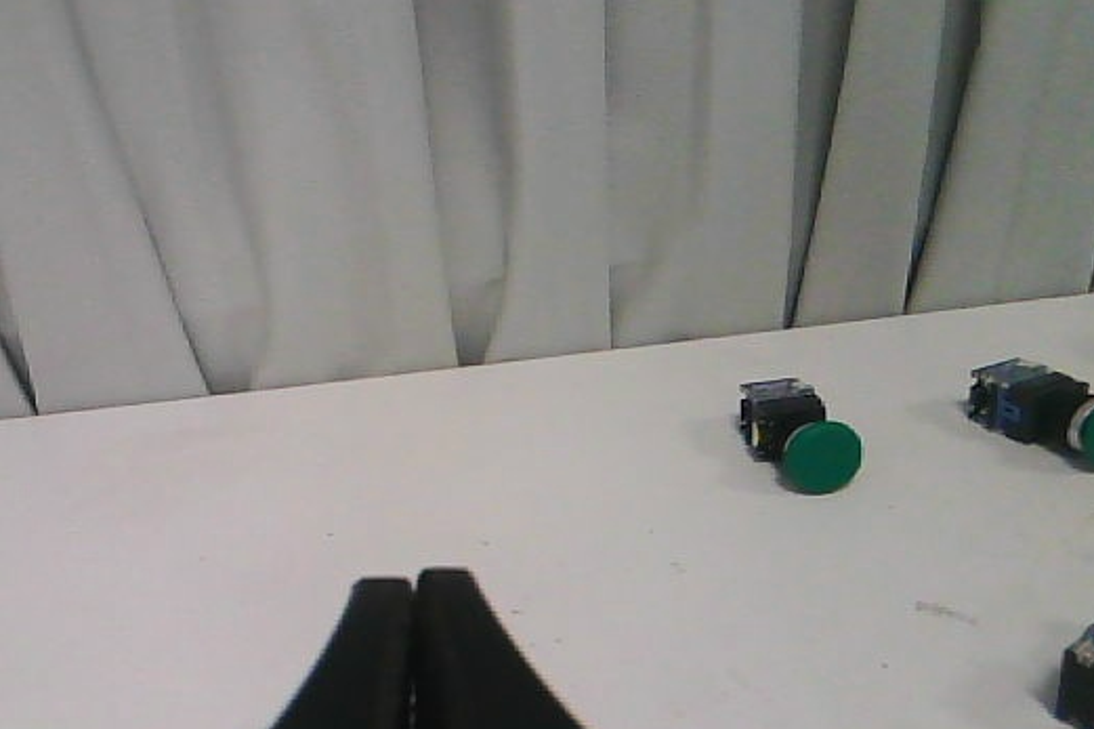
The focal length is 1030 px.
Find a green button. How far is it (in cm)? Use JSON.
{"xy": [824, 450], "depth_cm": 50.5}
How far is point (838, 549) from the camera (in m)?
0.474
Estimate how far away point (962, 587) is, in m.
0.441
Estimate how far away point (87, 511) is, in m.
0.564
